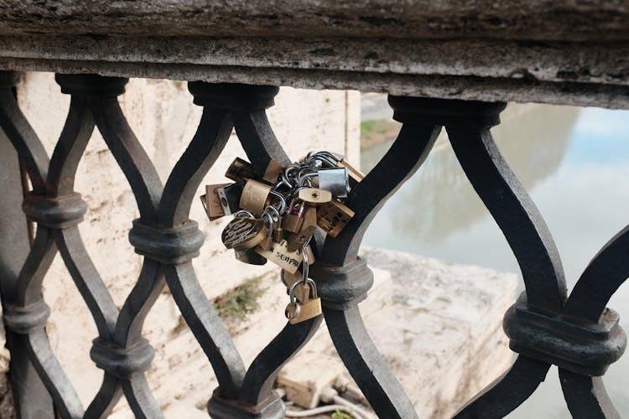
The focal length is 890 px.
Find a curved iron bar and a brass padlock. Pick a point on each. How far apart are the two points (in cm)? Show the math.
Curved iron bar: at (518, 238), depth ≈ 80.8 cm
Brass padlock: at (283, 256), depth ≈ 90.3 cm
Offset across the image ≈ 21.8 cm
Depth offset = 90.3 − 80.8 = 9.5 cm
Distance = √(offset across the image² + depth offset²) = √(21.8² + 9.5²) = 23.8 cm
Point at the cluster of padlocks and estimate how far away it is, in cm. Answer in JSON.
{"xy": [285, 217], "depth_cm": 88.6}
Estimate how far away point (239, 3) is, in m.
0.758
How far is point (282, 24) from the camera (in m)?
0.759
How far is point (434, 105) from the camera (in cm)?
81.0
